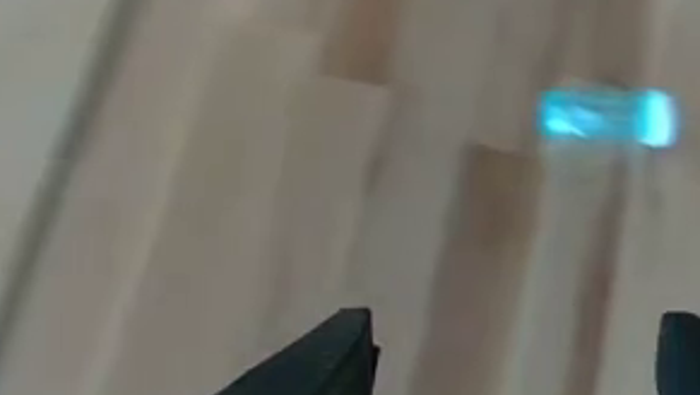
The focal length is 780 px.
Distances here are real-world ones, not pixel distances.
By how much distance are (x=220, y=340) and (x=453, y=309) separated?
11.0 centimetres

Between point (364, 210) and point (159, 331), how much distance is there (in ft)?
0.361

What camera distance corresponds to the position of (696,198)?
382mm

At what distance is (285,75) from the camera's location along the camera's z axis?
0.412 m

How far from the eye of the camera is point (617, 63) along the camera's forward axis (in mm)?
407

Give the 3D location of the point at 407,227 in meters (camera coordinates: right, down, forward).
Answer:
(0.029, 0.015, 0.384)

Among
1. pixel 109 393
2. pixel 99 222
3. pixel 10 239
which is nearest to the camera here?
pixel 10 239

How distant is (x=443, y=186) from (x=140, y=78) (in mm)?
163

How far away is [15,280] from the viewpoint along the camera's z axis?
0.233 meters

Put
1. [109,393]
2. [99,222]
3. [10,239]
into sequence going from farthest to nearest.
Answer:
[99,222] → [109,393] → [10,239]

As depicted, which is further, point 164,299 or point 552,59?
point 552,59

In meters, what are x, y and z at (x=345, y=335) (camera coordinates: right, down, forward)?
(0.000, 0.017, 0.095)

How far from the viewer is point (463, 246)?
380mm

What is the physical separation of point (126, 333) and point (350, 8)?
0.652ft

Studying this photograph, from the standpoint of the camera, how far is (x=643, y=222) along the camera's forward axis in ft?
1.245

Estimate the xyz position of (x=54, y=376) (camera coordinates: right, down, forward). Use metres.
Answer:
(-0.131, 0.081, 0.370)

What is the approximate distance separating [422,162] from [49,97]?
7.63 inches

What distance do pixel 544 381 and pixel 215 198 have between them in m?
0.182

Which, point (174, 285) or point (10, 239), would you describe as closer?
point (10, 239)

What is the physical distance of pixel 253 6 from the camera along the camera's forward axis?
425 millimetres

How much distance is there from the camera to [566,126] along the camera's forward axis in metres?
0.391

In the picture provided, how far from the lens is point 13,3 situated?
0.843ft

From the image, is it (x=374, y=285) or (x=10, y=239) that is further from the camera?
(x=374, y=285)
